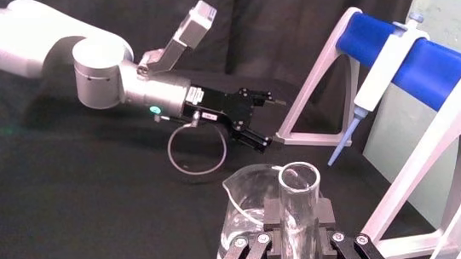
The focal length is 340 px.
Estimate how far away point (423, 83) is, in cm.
40.8
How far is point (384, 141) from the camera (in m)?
1.05
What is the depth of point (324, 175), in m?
0.60
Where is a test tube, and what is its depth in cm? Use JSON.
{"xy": [298, 177], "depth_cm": 14.1}
